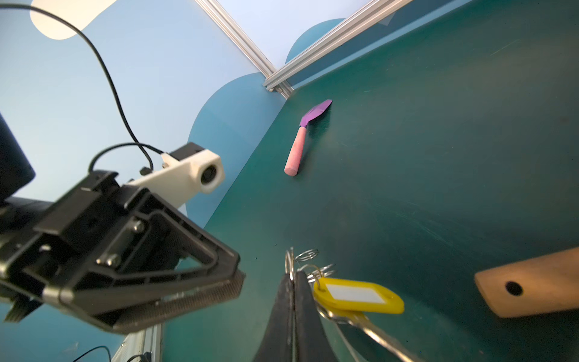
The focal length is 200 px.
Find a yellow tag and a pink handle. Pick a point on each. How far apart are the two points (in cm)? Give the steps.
Yellow tag: pixel (342, 294), depth ~ 10.6 cm
Pink handle: pixel (294, 157), depth ~ 39.0 cm
Offset across the image ~ 8.1 cm
Depth offset = 39.0 - 10.6 = 28.4 cm
Distance = sqrt(offset across the image**2 + depth offset**2) = sqrt(8.1**2 + 28.4**2) = 29.5 cm
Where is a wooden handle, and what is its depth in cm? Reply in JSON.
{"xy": [529, 287], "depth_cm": 10.9}
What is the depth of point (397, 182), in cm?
22.6
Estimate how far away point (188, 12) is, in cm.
61.2
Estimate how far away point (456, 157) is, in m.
0.196
